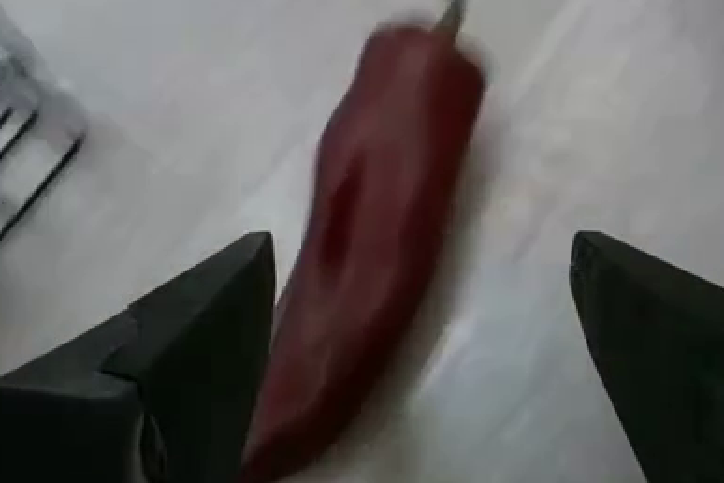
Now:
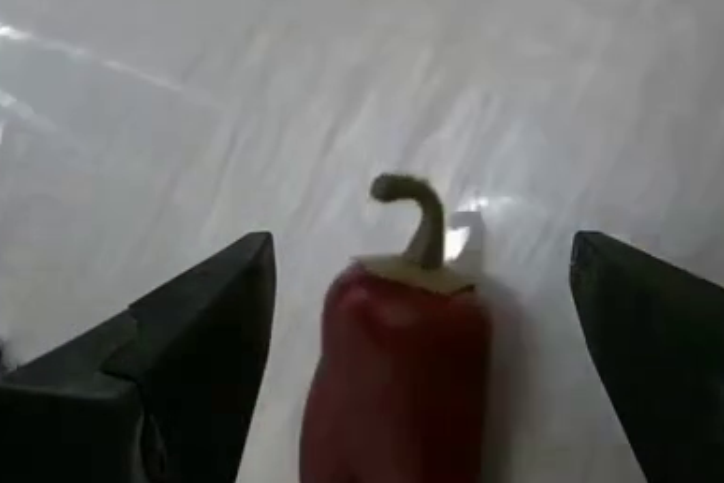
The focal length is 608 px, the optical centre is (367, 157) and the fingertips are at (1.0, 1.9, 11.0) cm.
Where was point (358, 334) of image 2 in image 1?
[387, 67]
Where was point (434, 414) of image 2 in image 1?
[429, 131]
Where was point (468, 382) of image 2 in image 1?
[457, 123]
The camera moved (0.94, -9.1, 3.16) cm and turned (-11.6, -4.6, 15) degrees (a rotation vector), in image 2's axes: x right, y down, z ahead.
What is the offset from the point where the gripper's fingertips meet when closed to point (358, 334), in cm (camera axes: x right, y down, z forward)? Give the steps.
Same point in image 1: (387, 67)
Lens distortion: small
Corrected for the turn = (387, 67) rotated by (11.6, 4.6, -15) degrees = (396, -73)
Shift in y = -73 - 334 = -407 px
Pixels from centre = -73 - 157 = -230 px
Depth = (focal length * move down - pixels from centre * move ahead) / shift = (608 * (-9.1) - (-230) * 3.16) / (-407) = (-5532.8 - (-726.8)) / (-407) = -4806 / (-407) = 11.8 cm
Right of the camera = (x - centre x) * depth / focal length = (358 - 367) * 11.8 / 608 = -0.2 cm
Down from the camera = (y - centre y) * depth / focal length = (334 - 157) * 11.8 / 608 = 3.4 cm
Offset = (right, down, depth) - fingertips = (-0.2, 3.4, 11.8) - (1.0, 1.9, 11.0) = (-1.2, 1.5, 0.8) cm
Would the fingertips close on that exact spot? maybe
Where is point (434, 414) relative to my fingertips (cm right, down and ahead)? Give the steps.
Same point in image 1: (429, 131)
Lens distortion: small
Corrected for the turn = (429, 131) rotated by (11.6, 4.6, -15) degrees = (455, -17)
Shift in y = -17 - 414 = -431 px
Pixels from centre = -17 - 157 = -174 px
Depth = (focal length * move down - pixels from centre * move ahead) / shift = (608 * (-9.1) - (-174) * 3.16) / (-431) = (-5532.8 - (-549.84)) / (-431) = -4982.96 / (-431) = 11.6 cm
Right of the camera = (x - centre x) * depth / focal length = (434 - 367) * 11.6 / 608 = 1.3 cm
Down from the camera = (y - centre y) * depth / focal length = (414 - 157) * 11.6 / 608 = 4.9 cm
Offset = (right, down, depth) - fingertips = (1.3, 4.9, 11.6) - (1.0, 1.9, 11.0) = (0.3, 3.0, 0.6) cm
Would the fingertips close on that exact spot? no
